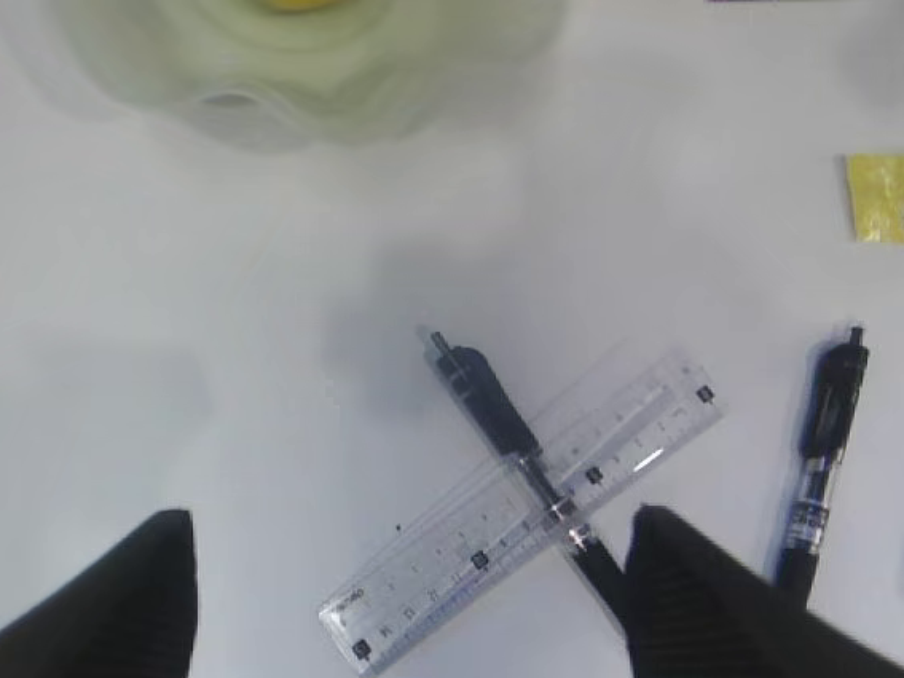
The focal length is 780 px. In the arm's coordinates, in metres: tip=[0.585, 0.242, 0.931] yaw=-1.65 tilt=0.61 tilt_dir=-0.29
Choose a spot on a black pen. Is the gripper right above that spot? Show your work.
Black pen: at (501, 418)
Spot straight below the gripper: (340, 547)
Gap right in the picture: about 0.056 m
Gap up in the picture: about 0.046 m
Picture right, in the arm's axes = (cos(yaw), sin(yaw)) = (cos(-1.65), sin(-1.65)) = (-0.079, -0.997)
Picture up, in the arm's axes = (-sin(yaw), cos(yaw)) = (0.997, -0.079)
Move = gap right * picture right + gap up * picture up = 0.056 * (-0.079, -0.997) + 0.046 * (0.997, -0.079) = (0.041, -0.059) m
Goal = tip + move = (0.585, 0.242) + (0.041, -0.059) = (0.626, 0.183) m
Distance to move = sqrt(0.041^2 + (-0.059)^2) = 0.072 m
Lined up (within 0.02 m)? 0.072 >= 0.02, so no
